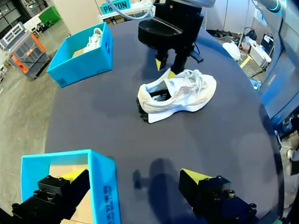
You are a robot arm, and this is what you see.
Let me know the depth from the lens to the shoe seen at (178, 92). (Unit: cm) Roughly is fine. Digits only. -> 33
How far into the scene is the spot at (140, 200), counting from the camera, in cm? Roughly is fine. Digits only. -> 30
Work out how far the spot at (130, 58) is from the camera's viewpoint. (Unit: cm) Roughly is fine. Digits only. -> 59
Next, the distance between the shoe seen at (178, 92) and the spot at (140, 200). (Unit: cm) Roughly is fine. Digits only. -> 32
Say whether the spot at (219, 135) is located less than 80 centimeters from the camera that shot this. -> Yep
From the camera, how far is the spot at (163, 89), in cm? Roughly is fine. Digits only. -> 41
